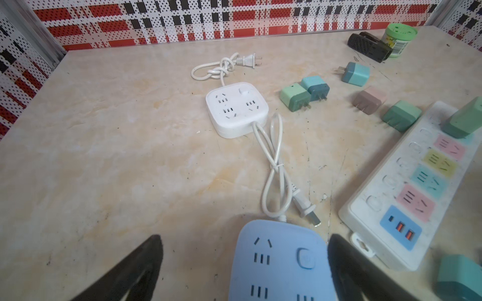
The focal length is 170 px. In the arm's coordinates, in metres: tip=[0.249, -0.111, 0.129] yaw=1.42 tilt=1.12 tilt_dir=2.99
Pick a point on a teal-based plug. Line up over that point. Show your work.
Teal-based plug: at (295, 96)
Going straight down, the gripper lands at: (242, 264)
Gap right in the image ≈ 0.098 m
Gap up in the image ≈ 0.245 m
Image right, in the arm's axes = (cos(yaw), sin(yaw)) = (cos(1.42), sin(1.42)) = (0.150, 0.989)
Image up, in the arm's axes = (-sin(yaw), cos(yaw)) = (-0.989, 0.150)
Move = gap right × image right + gap up × image up = 0.098 × (0.150, 0.989) + 0.245 × (-0.989, 0.150) = (-0.228, 0.134) m
New position = tip + move = (0.249, -0.111) + (-0.228, 0.134) = (0.021, 0.023) m
Length of the move = √((-0.228)² + 0.134²) = 0.264 m
Lined up already (within 0.02 m)? 0.264 ≥ 0.02, so no
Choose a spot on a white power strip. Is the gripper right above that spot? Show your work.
White power strip: at (394, 211)
Going straight down, the gripper lands at: (242, 264)
Gap right in the image ≈ 0.179 m
Gap up in the image ≈ 0.047 m
Image right, in the arm's axes = (cos(yaw), sin(yaw)) = (cos(1.42), sin(1.42)) = (0.150, 0.989)
Image up, in the arm's axes = (-sin(yaw), cos(yaw)) = (-0.989, 0.150)
Move = gap right × image right + gap up × image up = 0.179 × (0.150, 0.989) + 0.047 × (-0.989, 0.150) = (-0.020, 0.184) m
New position = tip + move = (0.249, -0.111) + (-0.020, 0.184) = (0.229, 0.073) m
Length of the move = √((-0.020)² + 0.184²) = 0.185 m
Lined up (within 0.02 m)? 0.185 ≥ 0.02, so no
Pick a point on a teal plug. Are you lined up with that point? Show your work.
Teal plug: at (313, 84)
Going straight down, the gripper lands at: (242, 264)
Gap right in the image ≈ 0.141 m
Gap up in the image ≈ 0.280 m
Image right, in the arm's axes = (cos(yaw), sin(yaw)) = (cos(1.42), sin(1.42)) = (0.150, 0.989)
Image up, in the arm's axes = (-sin(yaw), cos(yaw)) = (-0.989, 0.150)
Move = gap right × image right + gap up × image up = 0.141 × (0.150, 0.989) + 0.280 × (-0.989, 0.150) = (-0.256, 0.181) m
New position = tip + move = (0.249, -0.111) + (-0.256, 0.181) = (-0.007, 0.070) m
Length of the move = √((-0.256)² + 0.181²) = 0.314 m
Lined up (within 0.02 m)? 0.314 ≥ 0.02, so no
